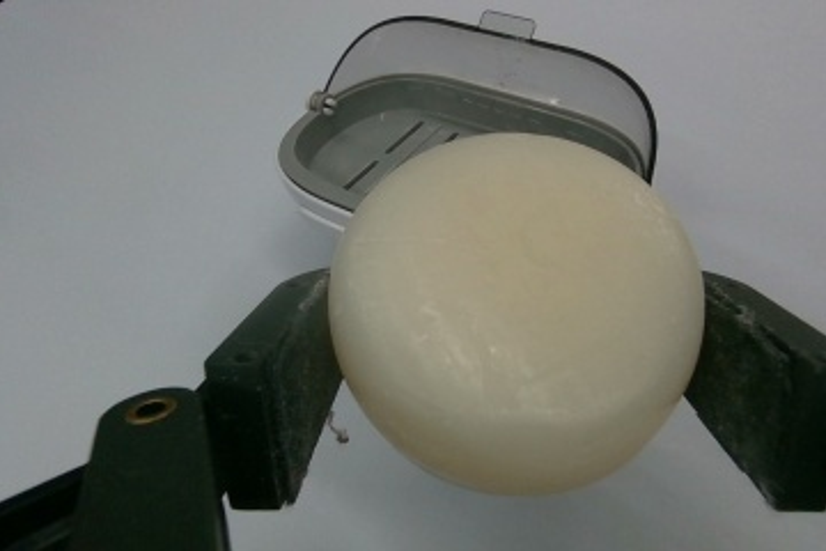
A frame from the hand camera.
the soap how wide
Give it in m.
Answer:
Roughly 0.060 metres.
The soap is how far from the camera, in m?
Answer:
I'd say 0.077 metres.
